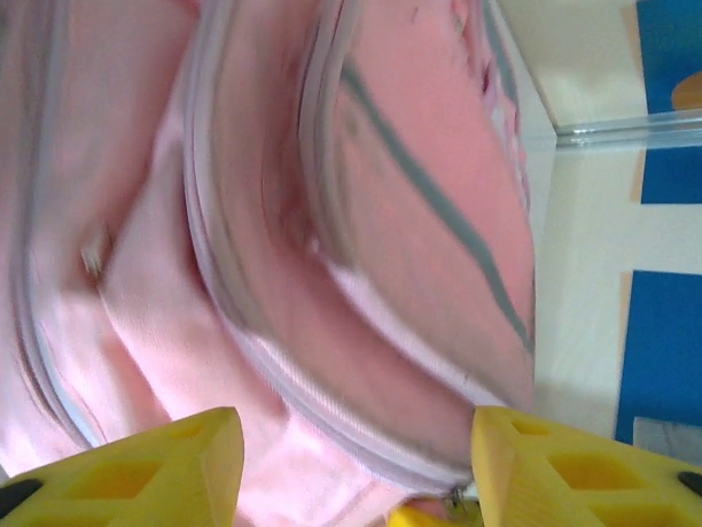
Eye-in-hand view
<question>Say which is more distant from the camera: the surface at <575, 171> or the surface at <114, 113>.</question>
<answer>Of the surface at <575, 171> and the surface at <114, 113>, the one sitting further away is the surface at <575, 171>.</answer>
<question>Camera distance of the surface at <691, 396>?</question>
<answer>Judging by eye, the surface at <691, 396> is 24.7 in from the camera.</answer>
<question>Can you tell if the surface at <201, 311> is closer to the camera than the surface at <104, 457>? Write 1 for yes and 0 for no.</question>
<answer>0</answer>
